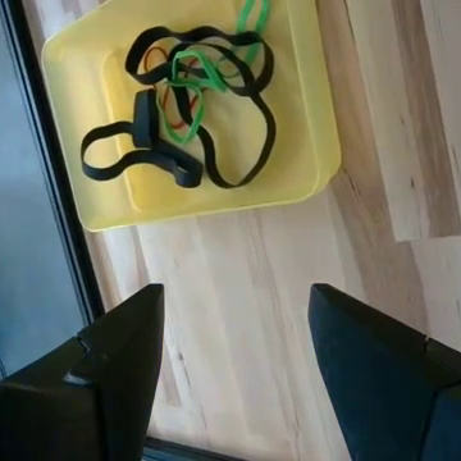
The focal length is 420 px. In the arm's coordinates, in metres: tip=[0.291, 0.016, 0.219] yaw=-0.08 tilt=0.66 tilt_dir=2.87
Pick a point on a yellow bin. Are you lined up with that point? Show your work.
Yellow bin: pixel (92, 88)
Where the gripper would land, going straight down: (424, 200)
Gap right in the picture ≈ -0.327 m
Gap up in the picture ≈ 0.095 m
Picture right, in the arm's axes = (cos(yaw), sin(yaw)) = (cos(-0.08), sin(-0.08)) = (0.997, -0.080)
Picture up, in the arm's axes = (-sin(yaw), cos(yaw)) = (0.080, 0.997)
Move = gap right · picture right + gap up · picture up = -0.327 · (0.997, -0.080) + 0.095 · (0.080, 0.997) = (-0.318, 0.121) m
New position = tip + move = (0.291, 0.016) + (-0.318, 0.121) = (-0.027, 0.137) m
Distance to move = √((-0.318)² + 0.121²) = 0.340 m
Lined up (within 0.02 m)? 0.340 ≥ 0.02, so no
